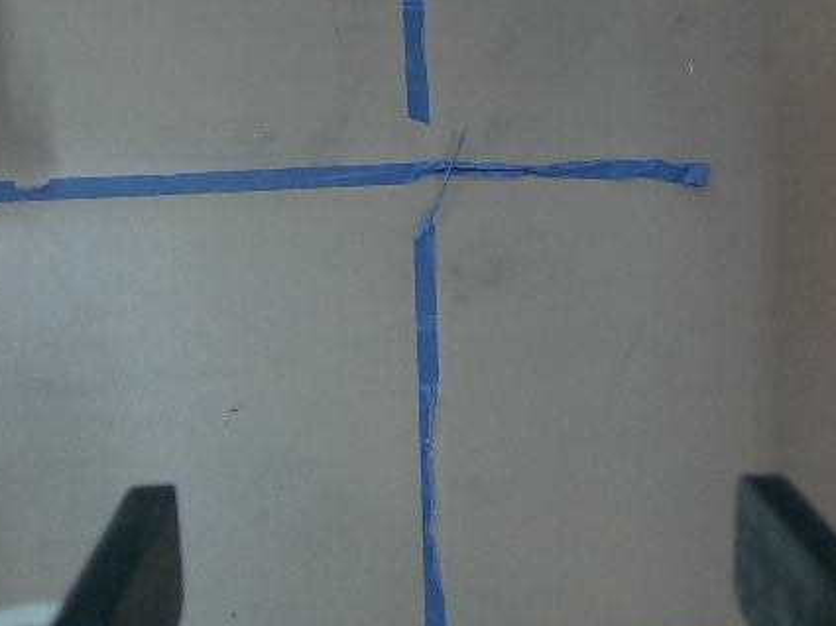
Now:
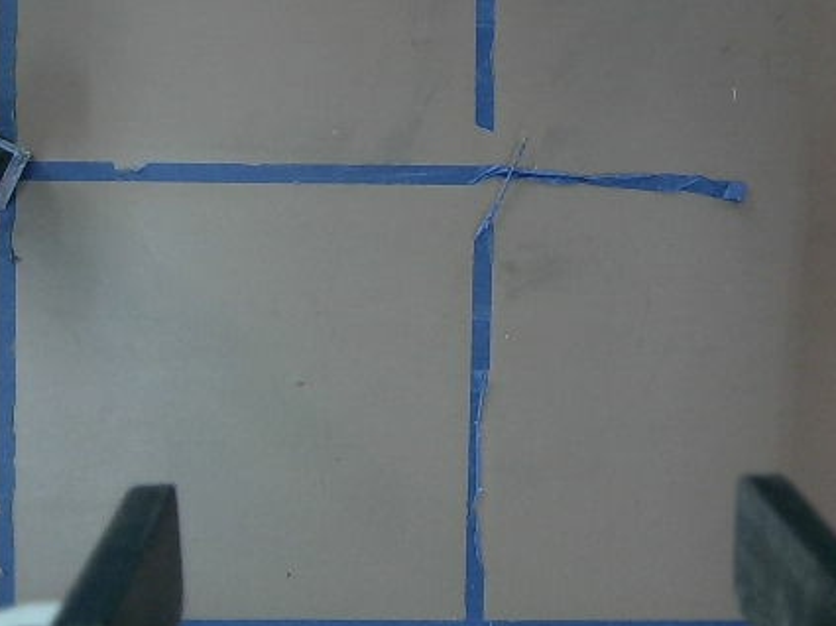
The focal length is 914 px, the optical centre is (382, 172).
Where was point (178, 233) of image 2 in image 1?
[90, 254]
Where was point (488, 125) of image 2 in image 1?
[423, 117]
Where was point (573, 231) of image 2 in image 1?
[522, 228]
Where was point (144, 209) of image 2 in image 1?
[51, 230]
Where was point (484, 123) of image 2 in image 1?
[419, 115]
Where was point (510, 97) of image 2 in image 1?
[445, 85]
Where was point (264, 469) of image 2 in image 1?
[201, 503]
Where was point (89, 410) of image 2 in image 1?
[7, 450]
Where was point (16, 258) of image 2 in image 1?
out of view
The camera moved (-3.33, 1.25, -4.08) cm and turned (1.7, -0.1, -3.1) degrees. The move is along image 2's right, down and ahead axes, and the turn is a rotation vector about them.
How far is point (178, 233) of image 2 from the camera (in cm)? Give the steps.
Same point in image 1: (90, 254)
Lens distortion: small
With the camera's turn undone = (90, 254) rotated by (-1.7, 0.1, 3.1) degrees = (86, 265)
Disparity in x = 86 − 178 = -92 px
Pixels from centre = 86 − 382 = -296 px
Depth = (focal length × move right − pixels from centre × move ahead) / disparity = (914 × (-3.33) − (-296) × (-4.08)) / (-92) = (-3043.62 − 1207.68) / (-92) = -4251.3 / (-92) = 46.2 cm
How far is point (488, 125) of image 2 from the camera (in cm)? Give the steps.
Same point in image 1: (423, 117)
Lens distortion: small
With the camera's turn undone = (423, 117) rotated by (-1.7, 0.1, 3.1) degrees = (427, 146)
Disparity in x = 427 − 488 = -61 px
Pixels from centre = 427 − 382 = 45 px
Depth = (focal length × move right − pixels from centre × move ahead) / disparity = (914 × (-3.33) − 45 × (-4.08)) / (-61) = (-3043.62 − (-183.6)) / (-61) = -2860.02 / (-61) = 46.9 cm
